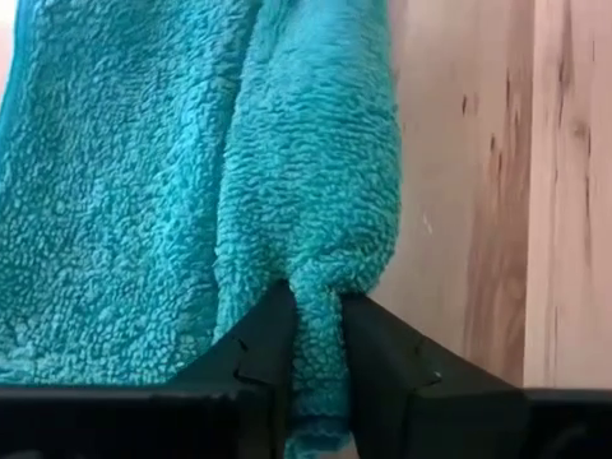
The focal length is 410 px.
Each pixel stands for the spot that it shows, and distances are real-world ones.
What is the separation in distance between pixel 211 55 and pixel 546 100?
104 millimetres

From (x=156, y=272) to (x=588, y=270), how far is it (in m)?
0.120

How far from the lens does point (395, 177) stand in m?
0.104

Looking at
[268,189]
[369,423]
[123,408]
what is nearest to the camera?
[123,408]

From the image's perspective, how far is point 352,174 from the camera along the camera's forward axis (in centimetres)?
10.1

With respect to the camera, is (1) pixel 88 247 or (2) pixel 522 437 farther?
(1) pixel 88 247

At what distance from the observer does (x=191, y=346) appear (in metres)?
0.107

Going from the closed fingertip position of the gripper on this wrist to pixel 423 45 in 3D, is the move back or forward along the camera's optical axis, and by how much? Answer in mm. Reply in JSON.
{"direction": "forward", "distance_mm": 26}

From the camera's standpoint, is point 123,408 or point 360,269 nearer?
point 123,408

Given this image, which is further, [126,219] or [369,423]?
[126,219]

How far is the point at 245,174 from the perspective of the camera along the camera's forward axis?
0.103 metres

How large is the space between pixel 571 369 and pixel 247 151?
0.331ft

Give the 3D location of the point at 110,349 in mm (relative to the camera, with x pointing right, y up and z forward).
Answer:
(-54, -33, 109)

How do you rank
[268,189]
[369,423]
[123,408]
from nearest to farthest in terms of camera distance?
[123,408] < [369,423] < [268,189]

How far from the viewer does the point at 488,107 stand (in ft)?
0.429

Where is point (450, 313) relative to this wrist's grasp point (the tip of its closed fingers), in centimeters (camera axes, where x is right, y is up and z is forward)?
(3.5, -0.3, 0.5)

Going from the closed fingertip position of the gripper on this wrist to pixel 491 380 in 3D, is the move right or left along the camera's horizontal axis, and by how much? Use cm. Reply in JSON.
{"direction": "right", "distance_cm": 2.4}

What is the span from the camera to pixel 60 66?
127 mm

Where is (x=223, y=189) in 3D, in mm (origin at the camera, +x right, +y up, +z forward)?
(-21, 10, 104)

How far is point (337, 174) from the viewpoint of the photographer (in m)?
0.101

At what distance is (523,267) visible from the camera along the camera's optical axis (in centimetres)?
11.8

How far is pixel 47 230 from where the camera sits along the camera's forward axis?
119 millimetres

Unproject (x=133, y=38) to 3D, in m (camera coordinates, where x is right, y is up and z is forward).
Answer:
(-0.056, 0.062, 0.131)

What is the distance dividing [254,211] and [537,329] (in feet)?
0.268

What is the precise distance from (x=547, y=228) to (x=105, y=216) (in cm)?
12.9

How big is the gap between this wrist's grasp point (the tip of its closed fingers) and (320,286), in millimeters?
17

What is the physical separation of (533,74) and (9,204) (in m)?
0.166
